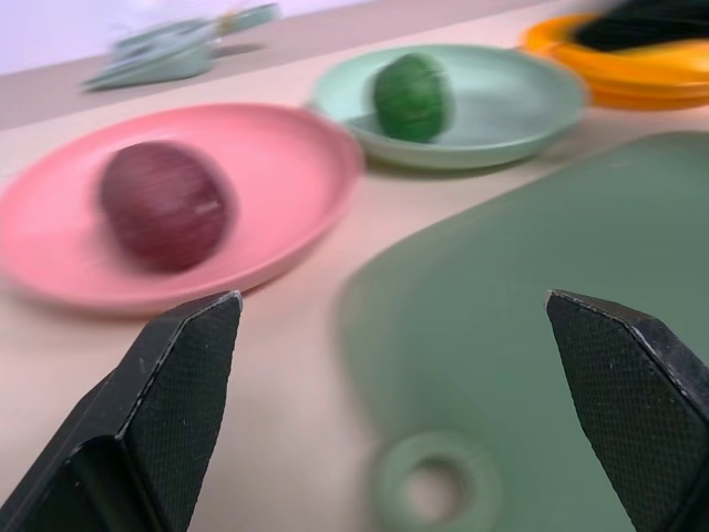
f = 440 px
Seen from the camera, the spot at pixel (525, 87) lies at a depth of 0.35 m.
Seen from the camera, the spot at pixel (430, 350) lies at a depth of 0.17 m.
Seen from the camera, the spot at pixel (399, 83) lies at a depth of 0.28 m.
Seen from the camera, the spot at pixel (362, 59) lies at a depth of 0.36 m.
